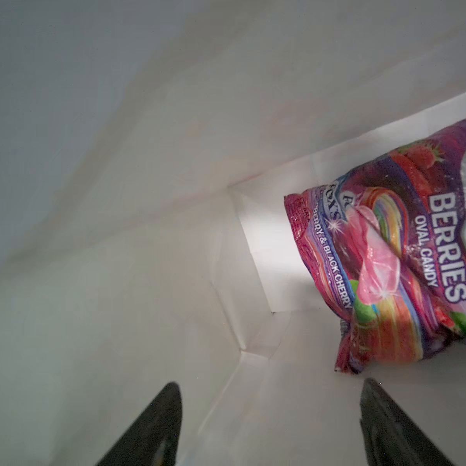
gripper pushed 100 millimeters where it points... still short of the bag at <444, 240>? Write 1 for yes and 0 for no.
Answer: 0
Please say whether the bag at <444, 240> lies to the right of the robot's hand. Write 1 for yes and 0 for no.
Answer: 1
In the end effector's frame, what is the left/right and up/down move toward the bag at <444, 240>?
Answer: right by 97 millimeters, up by 26 millimeters
